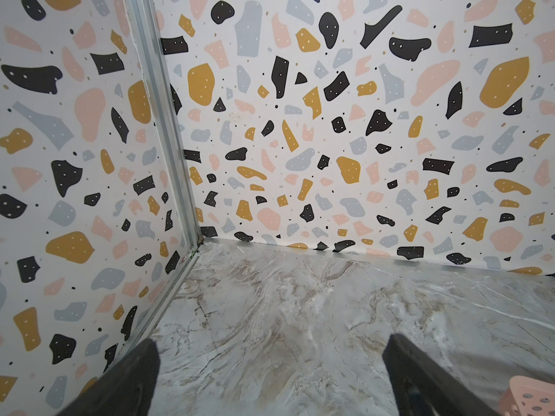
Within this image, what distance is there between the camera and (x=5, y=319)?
0.244 metres

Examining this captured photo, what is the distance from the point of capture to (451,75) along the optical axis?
38.1 centimetres

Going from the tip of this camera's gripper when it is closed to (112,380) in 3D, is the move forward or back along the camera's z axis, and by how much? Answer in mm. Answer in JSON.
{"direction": "back", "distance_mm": 24}

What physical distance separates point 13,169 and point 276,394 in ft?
1.319

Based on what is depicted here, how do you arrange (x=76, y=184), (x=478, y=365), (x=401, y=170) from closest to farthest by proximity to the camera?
1. (x=76, y=184)
2. (x=478, y=365)
3. (x=401, y=170)

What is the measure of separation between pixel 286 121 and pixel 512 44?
344 mm

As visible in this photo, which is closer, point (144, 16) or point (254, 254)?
point (144, 16)

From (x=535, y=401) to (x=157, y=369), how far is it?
38.1 centimetres

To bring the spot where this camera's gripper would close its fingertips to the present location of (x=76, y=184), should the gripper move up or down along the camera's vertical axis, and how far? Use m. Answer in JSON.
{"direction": "up", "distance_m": 0.084}

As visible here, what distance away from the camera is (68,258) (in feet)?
1.011

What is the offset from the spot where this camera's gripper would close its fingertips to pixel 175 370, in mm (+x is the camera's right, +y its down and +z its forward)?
(-146, 169, 238)

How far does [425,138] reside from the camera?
0.427 m

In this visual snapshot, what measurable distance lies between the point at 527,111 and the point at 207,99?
540mm

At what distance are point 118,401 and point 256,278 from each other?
42.0 centimetres

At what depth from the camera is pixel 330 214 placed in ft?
1.723

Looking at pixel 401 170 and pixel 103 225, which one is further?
pixel 401 170

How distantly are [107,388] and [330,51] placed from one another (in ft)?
1.476

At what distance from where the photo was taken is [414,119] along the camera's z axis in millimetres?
416

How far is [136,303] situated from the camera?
0.431 m

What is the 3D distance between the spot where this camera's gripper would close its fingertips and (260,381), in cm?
28.8

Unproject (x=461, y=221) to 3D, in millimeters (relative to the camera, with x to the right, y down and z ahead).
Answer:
(379, 26, 488)

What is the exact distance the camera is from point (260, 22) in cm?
38.1

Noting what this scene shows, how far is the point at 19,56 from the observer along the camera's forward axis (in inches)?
9.89

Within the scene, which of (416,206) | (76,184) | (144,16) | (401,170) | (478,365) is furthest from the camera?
(416,206)

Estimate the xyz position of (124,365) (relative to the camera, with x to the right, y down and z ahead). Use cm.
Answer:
(-5.0, 4.8, 7.4)

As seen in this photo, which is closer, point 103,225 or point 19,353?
point 19,353

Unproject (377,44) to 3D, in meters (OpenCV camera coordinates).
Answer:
(0.155, -0.237, 0.375)
